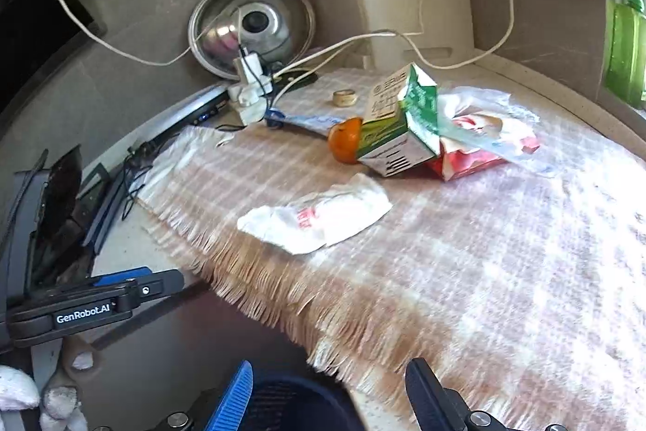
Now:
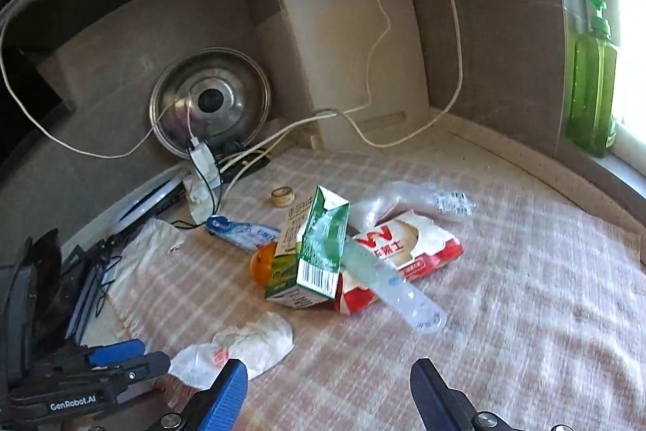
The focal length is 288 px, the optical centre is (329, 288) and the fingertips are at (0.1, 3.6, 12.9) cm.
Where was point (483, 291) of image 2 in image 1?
[561, 180]
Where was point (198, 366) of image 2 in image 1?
[277, 224]
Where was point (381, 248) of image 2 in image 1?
[468, 129]
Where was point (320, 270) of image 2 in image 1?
[423, 129]
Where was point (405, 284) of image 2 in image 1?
[509, 148]
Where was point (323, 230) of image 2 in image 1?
[420, 99]
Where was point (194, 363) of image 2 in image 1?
[271, 221]
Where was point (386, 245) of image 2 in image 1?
[472, 128]
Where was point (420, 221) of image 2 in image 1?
[499, 115]
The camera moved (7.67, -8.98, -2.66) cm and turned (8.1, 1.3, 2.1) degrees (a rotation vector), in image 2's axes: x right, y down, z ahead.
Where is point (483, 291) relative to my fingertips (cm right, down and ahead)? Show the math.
Match in image 1: (561, 180)
Lens distortion: too large to triangulate
Depth ≈ 24.9 cm
Right of the camera ≈ 14.8 cm
Down from the camera ≈ 0.4 cm
Offset = (right, down, depth) − fingertips = (14.8, 0.4, 24.9) − (0.1, 3.6, 12.9) = (14.7, -3.2, 12.0) cm
Between the fingers? no
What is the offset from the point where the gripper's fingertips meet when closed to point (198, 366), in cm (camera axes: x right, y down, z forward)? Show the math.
Match in image 1: (277, 224)
Lens distortion: too large to triangulate
Depth ≈ 24.4 cm
Right of the camera ≈ -12.4 cm
Down from the camera ≈ 7.4 cm
Offset = (right, down, depth) − fingertips = (-12.4, 7.4, 24.4) − (0.1, 3.6, 12.9) = (-12.5, 3.8, 11.5) cm
Between the fingers? no
